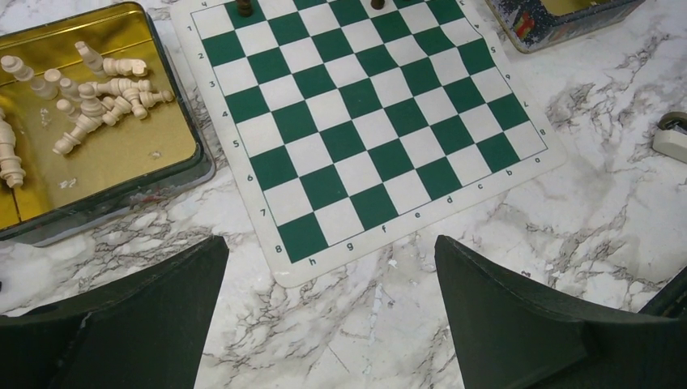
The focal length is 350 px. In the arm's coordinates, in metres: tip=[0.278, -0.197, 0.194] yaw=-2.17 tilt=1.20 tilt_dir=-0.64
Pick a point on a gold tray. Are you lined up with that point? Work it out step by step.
Gold tray: pixel (121, 162)
Where the gripper would land, going straight down: (319, 283)
Gap right in the image ≈ -0.187 m
Gap up in the image ≈ 0.109 m
Image right, in the arm's axes = (cos(yaw), sin(yaw)) = (cos(-2.17), sin(-2.17)) = (-0.564, -0.826)
Image up, in the arm's axes = (-sin(yaw), cos(yaw)) = (0.826, -0.564)
Move = gap right × image right + gap up × image up = -0.187 × (-0.564, -0.826) + 0.109 × (0.826, -0.564) = (0.196, 0.093) m
Target = tip + move = (0.278, -0.197) + (0.196, 0.093) = (0.474, -0.104) m
Length of the move = √(0.196² + 0.093²) = 0.217 m
Lined up (within 0.02 m)? 0.217 ≥ 0.02, so no
